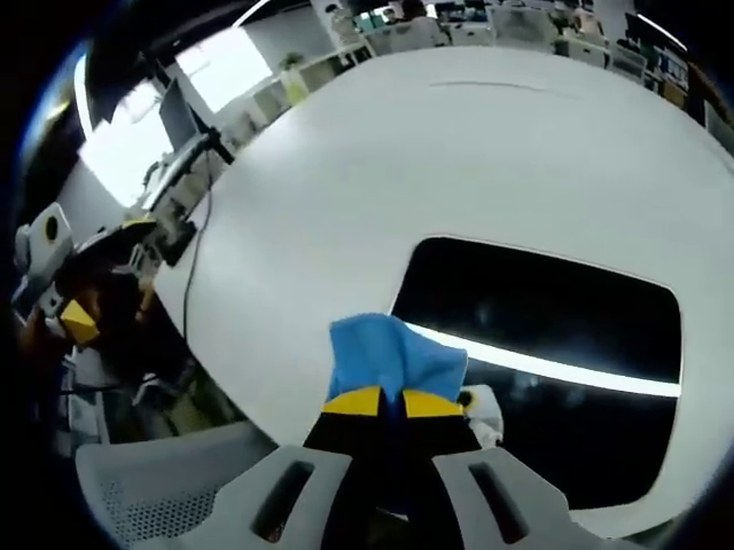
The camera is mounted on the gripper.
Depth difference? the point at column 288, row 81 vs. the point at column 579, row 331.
255.7 centimetres
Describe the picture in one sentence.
A gripper holds a blue cloth beside a shiny black panel on a white table in an office.
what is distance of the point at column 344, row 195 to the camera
23.7 centimetres
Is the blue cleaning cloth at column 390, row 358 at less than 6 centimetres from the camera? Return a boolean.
false
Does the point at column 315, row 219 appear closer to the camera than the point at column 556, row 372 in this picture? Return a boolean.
false
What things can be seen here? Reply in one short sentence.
A blue cloth, a gripper, a white table, a glossy black panel, a chair, and office desks are in view.
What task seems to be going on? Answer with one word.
Wiping
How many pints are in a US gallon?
Eight pints
